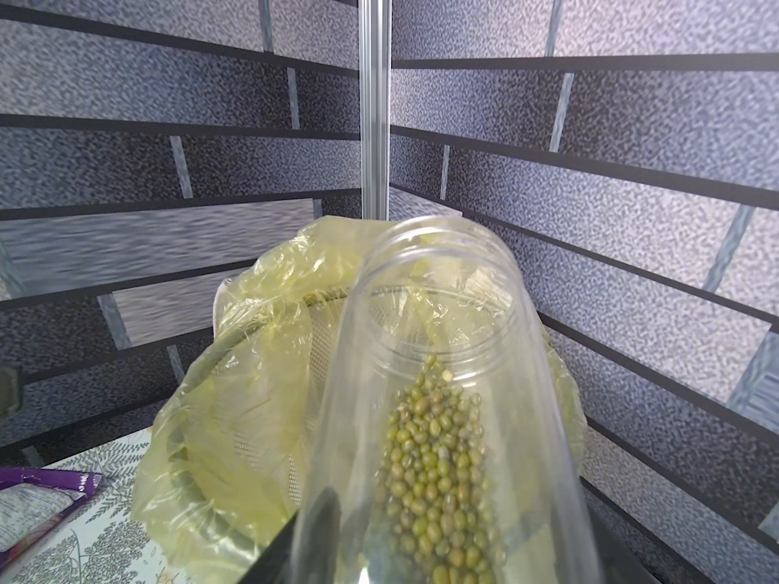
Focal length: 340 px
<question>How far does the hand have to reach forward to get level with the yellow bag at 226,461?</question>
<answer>0.059 metres</answer>
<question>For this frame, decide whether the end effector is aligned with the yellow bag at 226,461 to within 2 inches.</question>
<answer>no</answer>
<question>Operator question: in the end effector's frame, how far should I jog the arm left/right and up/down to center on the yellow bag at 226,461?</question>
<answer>left by 0.109 metres, down by 0.053 metres</answer>
